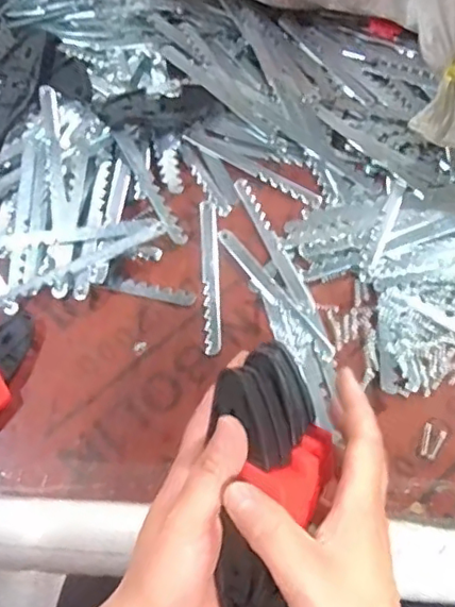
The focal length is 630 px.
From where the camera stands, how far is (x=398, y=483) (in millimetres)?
428

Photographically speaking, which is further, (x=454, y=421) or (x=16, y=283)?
(x=16, y=283)

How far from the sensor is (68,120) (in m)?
0.58

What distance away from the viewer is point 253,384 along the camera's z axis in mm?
334

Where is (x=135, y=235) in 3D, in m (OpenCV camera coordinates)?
(-0.074, -0.055, 0.518)

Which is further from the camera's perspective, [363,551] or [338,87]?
[338,87]

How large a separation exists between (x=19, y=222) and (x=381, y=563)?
401 mm

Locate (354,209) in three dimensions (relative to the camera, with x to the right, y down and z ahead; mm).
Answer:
(108, -80, 532)

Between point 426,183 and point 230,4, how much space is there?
29.8 centimetres

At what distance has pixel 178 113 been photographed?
586 mm

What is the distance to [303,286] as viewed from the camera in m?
0.51

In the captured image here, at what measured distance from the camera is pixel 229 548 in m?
0.33

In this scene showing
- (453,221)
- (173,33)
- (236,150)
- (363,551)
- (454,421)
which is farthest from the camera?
(173,33)

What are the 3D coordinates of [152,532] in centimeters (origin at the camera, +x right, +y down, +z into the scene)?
(-3.7, 11.5, 32.2)

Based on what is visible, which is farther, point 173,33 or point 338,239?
point 173,33

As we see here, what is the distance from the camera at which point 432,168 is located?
1.785ft

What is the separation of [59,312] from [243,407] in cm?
24.0

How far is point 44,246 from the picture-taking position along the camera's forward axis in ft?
1.76

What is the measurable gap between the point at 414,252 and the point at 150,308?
216 millimetres

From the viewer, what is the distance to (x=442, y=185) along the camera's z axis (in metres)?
0.53

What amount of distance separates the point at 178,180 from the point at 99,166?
0.237 ft

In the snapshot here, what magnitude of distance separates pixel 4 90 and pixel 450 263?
43.1 cm

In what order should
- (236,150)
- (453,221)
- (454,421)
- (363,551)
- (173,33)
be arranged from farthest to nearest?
(173,33) > (236,150) > (453,221) > (454,421) > (363,551)
